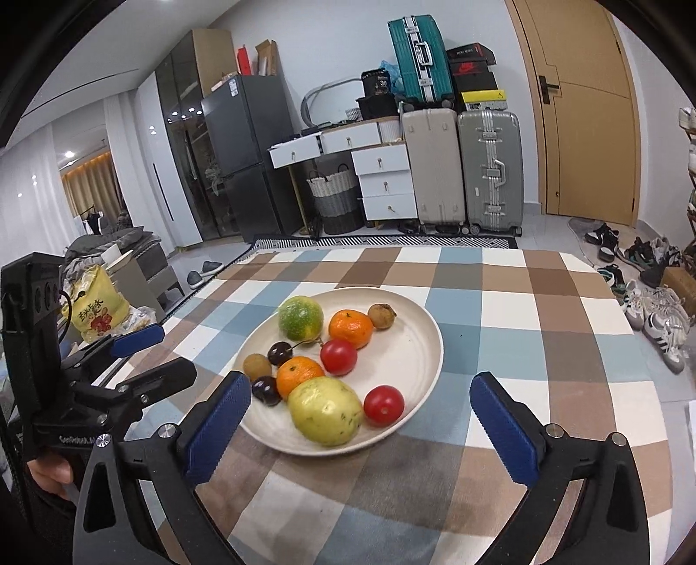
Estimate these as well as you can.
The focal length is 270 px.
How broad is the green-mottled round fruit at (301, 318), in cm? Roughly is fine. 5 centimeters
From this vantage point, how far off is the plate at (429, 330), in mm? 240 millimeters
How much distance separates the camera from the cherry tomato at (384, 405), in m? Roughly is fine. 0.17 meters
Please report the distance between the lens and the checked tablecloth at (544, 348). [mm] 206 millimeters
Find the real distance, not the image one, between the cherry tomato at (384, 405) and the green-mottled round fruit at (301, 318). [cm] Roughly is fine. 13 centimeters
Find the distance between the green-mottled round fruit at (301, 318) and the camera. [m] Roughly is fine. 0.26 meters
